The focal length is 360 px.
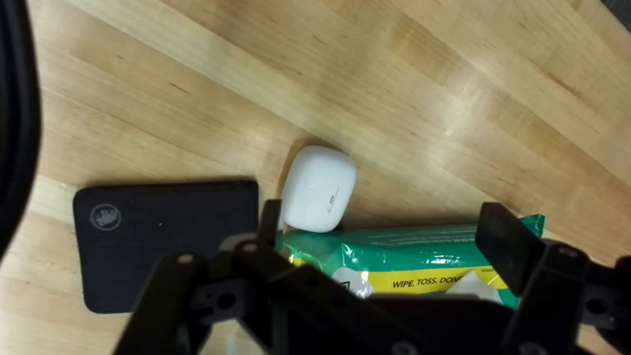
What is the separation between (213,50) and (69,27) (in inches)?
3.16

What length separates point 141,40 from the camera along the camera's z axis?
0.220 m

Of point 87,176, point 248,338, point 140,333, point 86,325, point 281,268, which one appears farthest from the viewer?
point 248,338

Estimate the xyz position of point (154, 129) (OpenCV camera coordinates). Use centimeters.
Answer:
(-10.7, -3.2, 23.9)

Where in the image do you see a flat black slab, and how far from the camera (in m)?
(165,241), 0.250 m

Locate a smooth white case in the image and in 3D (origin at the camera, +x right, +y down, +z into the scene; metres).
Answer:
(319, 190), at (0.002, 0.009, 0.249)

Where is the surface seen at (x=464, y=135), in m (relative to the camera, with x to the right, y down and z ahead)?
(0.122, -0.035, 0.298)

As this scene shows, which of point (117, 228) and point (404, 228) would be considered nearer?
point (117, 228)

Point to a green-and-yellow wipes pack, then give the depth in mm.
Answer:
(395,262), 263 mm

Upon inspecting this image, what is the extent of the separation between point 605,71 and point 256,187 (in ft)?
1.028

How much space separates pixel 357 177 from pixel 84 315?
232 mm

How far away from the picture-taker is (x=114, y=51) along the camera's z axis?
219 mm

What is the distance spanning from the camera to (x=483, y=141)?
305 mm

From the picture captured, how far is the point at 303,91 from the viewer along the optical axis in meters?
0.254

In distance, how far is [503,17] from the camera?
0.272 meters

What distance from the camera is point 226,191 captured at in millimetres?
252

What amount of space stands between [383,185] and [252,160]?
0.355 feet

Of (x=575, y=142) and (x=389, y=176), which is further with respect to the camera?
(x=575, y=142)

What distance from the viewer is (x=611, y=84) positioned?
31.8 centimetres

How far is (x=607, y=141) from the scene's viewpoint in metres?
0.339
